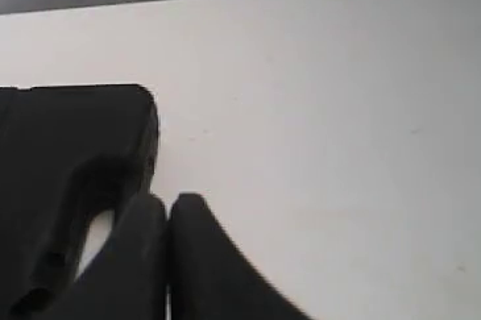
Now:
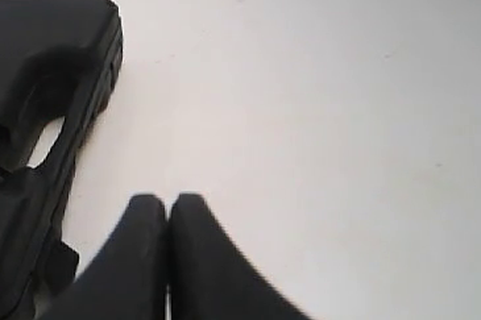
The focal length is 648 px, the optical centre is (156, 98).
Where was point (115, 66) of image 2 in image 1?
[153, 155]
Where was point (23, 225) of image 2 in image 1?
out of view
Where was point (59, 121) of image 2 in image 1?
[105, 219]
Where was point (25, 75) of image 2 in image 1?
[73, 189]
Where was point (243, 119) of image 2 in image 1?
[278, 210]
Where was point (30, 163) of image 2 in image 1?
[82, 266]
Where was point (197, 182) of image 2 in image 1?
hidden
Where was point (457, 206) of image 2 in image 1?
out of view
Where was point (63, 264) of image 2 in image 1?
out of view
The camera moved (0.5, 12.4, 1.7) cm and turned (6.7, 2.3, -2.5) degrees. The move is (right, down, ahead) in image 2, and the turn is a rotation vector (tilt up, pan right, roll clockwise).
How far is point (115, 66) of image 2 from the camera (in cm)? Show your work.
Same point in image 1: (153, 155)
Lens distortion: small
Corrected for the turn = (153, 155) rotated by (-6.7, -2.3, 2.5) degrees = (122, 232)
Shift in y = 232 - 66 = 166 px
Pixels from centre = 232 - 98 = 134 px
Depth = (focal length * move down - pixels from centre * move ahead) / shift = (648 * 12.4 - 134 * 1.7) / 166 = (8035.2 - 227.8) / 166 = 7807.4 / 166 = 47.0 cm
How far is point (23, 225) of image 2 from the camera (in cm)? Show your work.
Same point in image 1: out of view, so can't triangulate
Depth by eye ~ 29.7 cm
